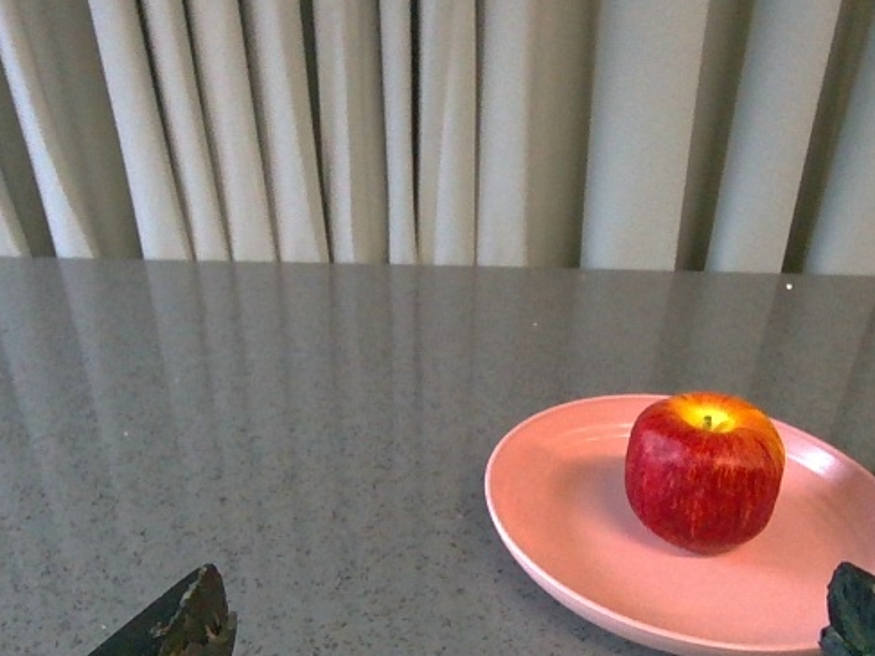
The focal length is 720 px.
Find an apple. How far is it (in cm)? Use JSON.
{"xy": [703, 473], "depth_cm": 30.2}
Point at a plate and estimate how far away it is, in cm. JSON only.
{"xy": [577, 523], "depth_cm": 35.8}
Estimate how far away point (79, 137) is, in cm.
71.2
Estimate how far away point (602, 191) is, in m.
0.708
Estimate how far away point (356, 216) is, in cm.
71.3
